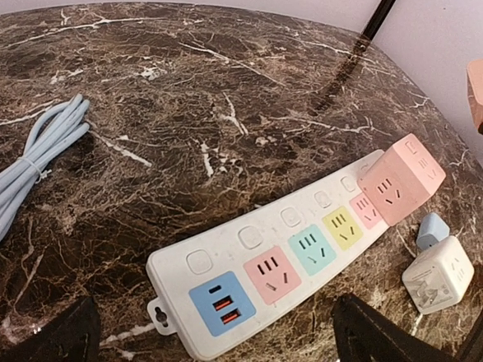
Q1. Which side is the power strip on compared to the small blue plug at (433, 230) in the image, right or left? Return JSON.
A1. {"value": "left"}

Q2. Against the pink plug at (402, 180), is the white plug at (437, 280) down or up in the picture? Return JSON.
A2. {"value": "down"}

Q3. which direction should the gripper slide sideways so it gets closer to the white plug at (437, 280)? Return JSON.
A3. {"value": "right"}

Q4. So to get the small blue plug at (433, 230) to the power strip, are we moving it closer to the camera or farther from the camera? Return JSON.
A4. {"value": "closer"}

Q5. What horizontal direction, left or right, takes the pink plug at (402, 180) to the power strip in this picture? Return JSON.
A5. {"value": "left"}

Q6. Using the pink plug at (402, 180) as the anchor, which vertical direction in the image is the power strip? Answer up or down. Return JSON.
A6. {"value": "down"}

